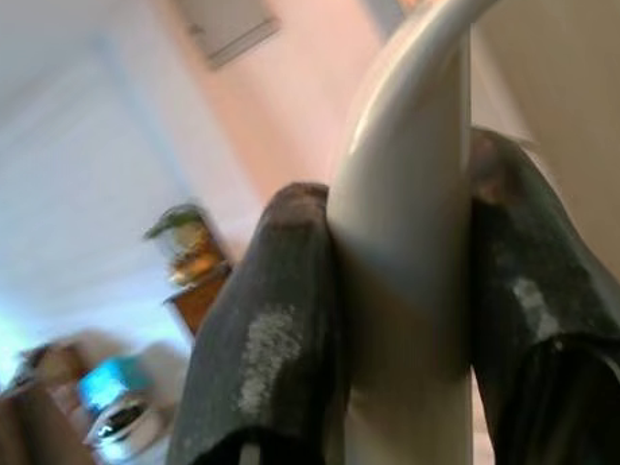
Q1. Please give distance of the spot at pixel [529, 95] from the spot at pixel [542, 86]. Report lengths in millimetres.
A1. About 22 mm

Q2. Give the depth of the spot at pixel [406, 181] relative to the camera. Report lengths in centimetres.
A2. About 6.7 cm

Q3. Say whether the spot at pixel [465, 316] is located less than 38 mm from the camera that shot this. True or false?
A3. False

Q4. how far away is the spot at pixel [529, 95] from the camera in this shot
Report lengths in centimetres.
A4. About 77.0 cm

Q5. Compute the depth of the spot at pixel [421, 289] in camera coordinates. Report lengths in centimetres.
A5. About 7.3 cm

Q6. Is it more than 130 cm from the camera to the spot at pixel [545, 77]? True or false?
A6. False

